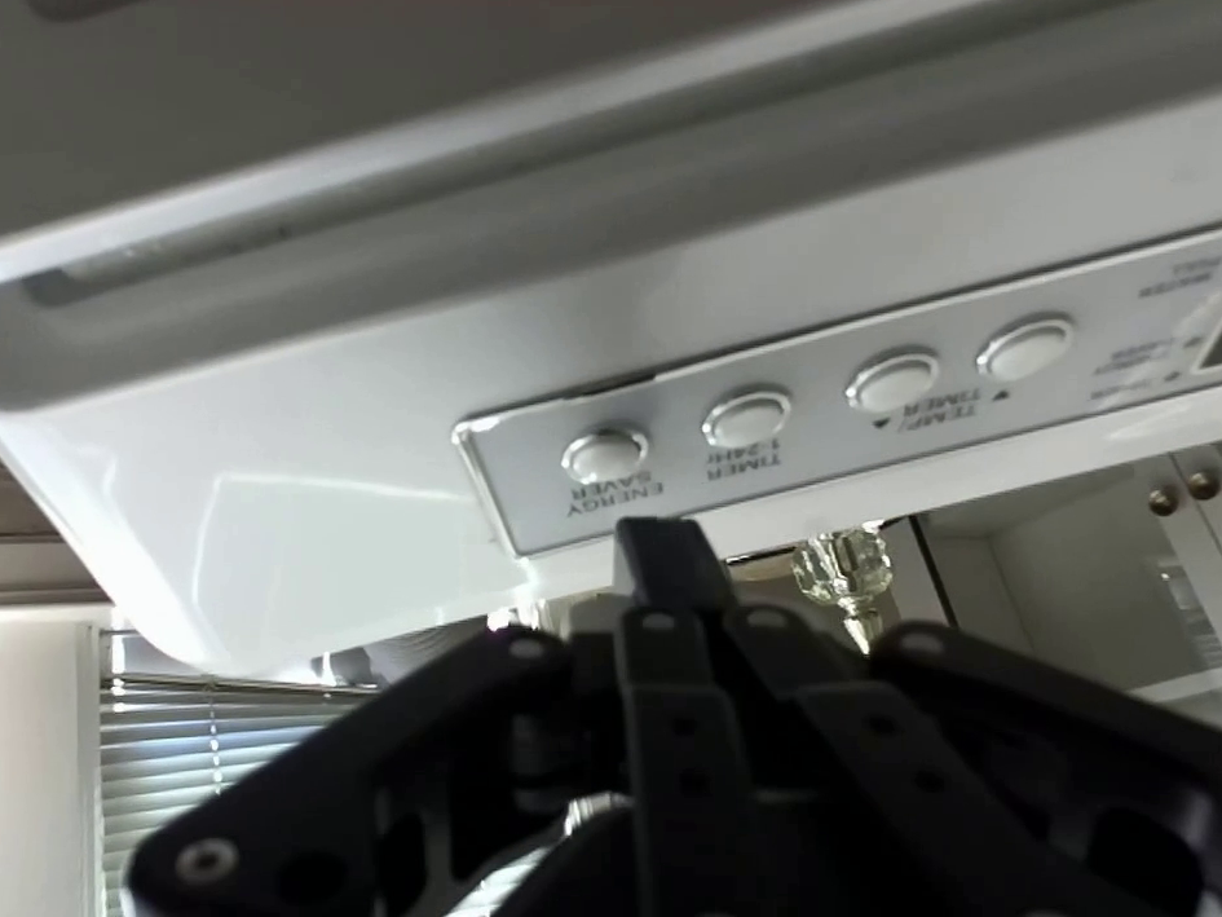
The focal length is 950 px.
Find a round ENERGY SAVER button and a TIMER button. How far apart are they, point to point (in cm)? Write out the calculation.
Round ENERGY SAVER button: pixel (605, 457), depth ≈ 17.0 cm
TIMER button: pixel (745, 419), depth ≈ 16.6 cm
Difference in the image plane ≈ 2.5 cm
Depth difference = 17.0 - 16.6 = 0.4 cm
Distance = sqrt(difference in the image plane^2 + depth difference^2) = sqrt(2.5^2 + 0.4^2) = 2.5 cm
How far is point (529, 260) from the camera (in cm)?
13.6
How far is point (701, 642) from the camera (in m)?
0.123
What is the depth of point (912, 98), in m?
0.132
